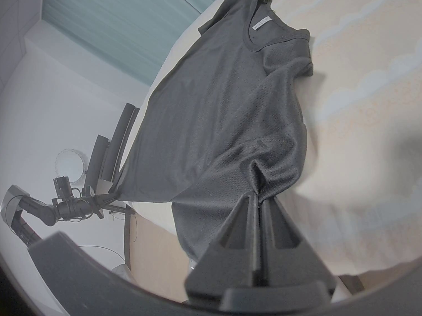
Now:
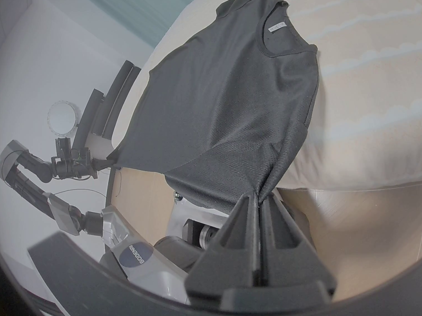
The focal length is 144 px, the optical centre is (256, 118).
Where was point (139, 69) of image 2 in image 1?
[139, 108]
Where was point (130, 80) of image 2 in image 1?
[133, 120]
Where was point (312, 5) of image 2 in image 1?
out of view
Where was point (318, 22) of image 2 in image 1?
[328, 13]
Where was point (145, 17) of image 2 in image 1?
[138, 58]
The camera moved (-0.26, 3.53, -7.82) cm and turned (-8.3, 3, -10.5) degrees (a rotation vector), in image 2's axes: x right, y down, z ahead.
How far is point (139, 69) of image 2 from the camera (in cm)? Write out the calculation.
Same point in image 1: (139, 108)
Lens distortion: too large to triangulate
Depth by eye ≈ 186.2 cm
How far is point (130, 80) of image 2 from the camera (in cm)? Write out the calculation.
Same point in image 1: (133, 120)
Lens distortion: too large to triangulate
Depth by eye ≈ 175.9 cm
